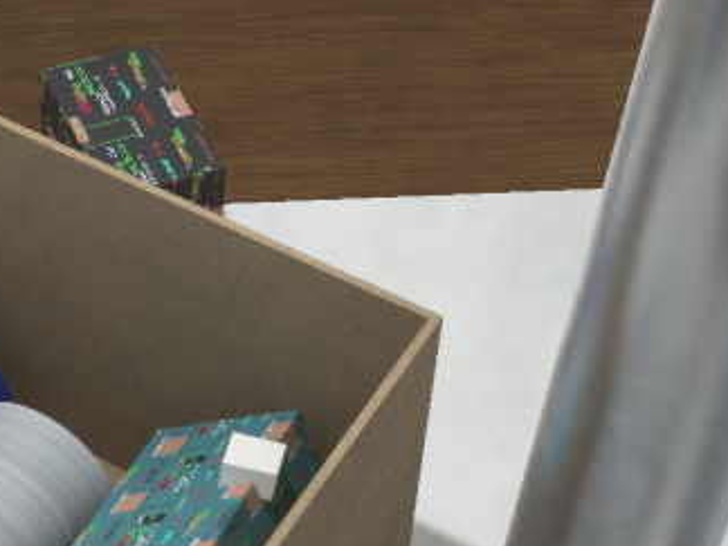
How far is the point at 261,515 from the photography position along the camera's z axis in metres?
1.112

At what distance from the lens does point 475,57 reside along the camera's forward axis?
272.6 centimetres

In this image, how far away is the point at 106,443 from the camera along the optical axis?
1.286m

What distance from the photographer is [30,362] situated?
1272 mm

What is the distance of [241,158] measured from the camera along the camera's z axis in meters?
2.590

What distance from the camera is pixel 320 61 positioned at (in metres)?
2.702

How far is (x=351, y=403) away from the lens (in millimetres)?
1159
